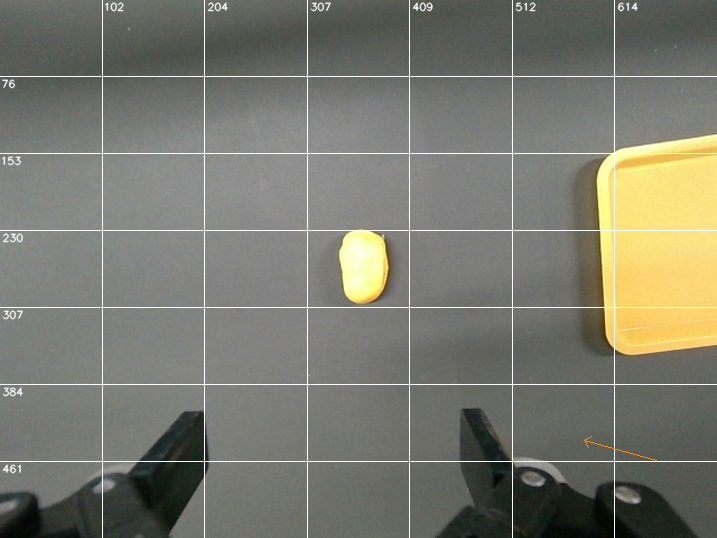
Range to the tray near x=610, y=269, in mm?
547mm
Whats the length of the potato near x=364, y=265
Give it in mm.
95mm
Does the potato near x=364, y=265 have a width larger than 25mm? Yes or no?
yes
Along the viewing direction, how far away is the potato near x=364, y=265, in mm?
535mm
